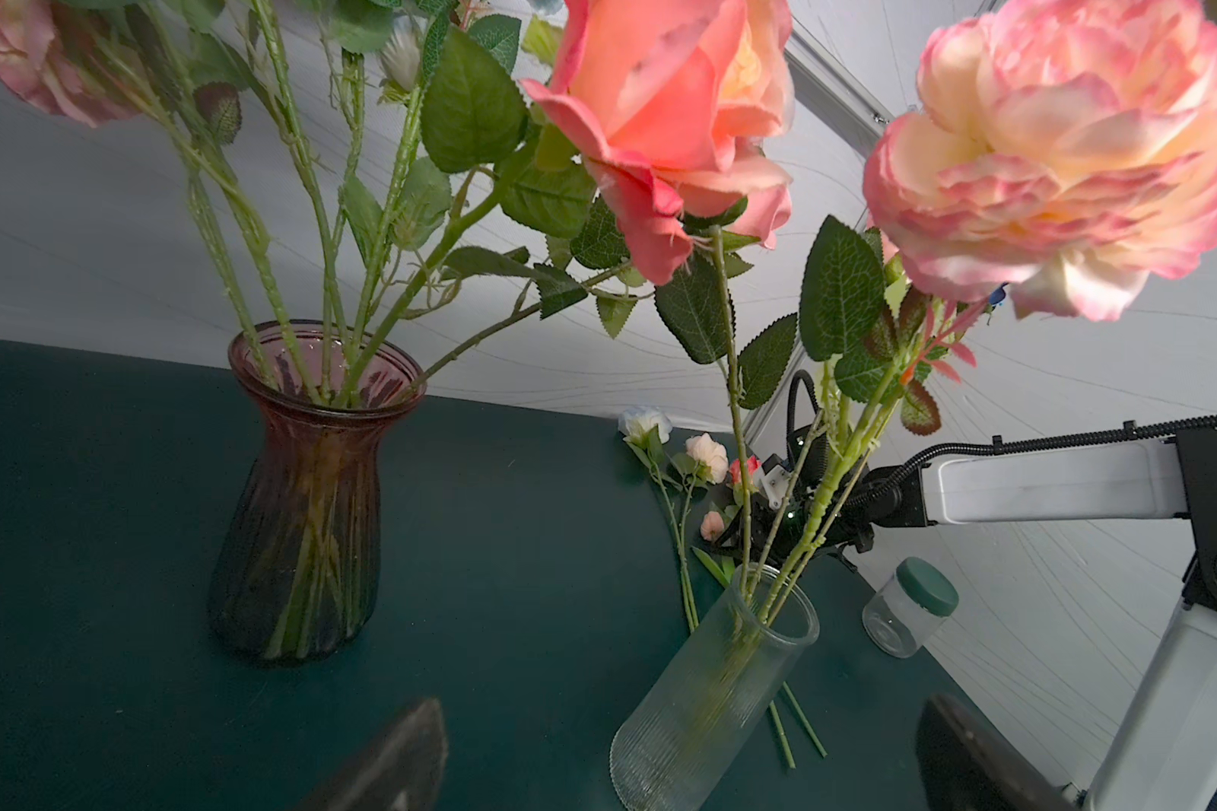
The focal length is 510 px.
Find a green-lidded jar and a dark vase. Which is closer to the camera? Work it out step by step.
Green-lidded jar: pixel (909, 609), depth ≈ 69.0 cm
Dark vase: pixel (303, 513), depth ≈ 32.4 cm
Depths: 32.4 < 69.0
Closer: dark vase
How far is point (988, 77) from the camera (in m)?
0.12
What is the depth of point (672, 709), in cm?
37.3
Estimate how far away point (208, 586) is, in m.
0.38
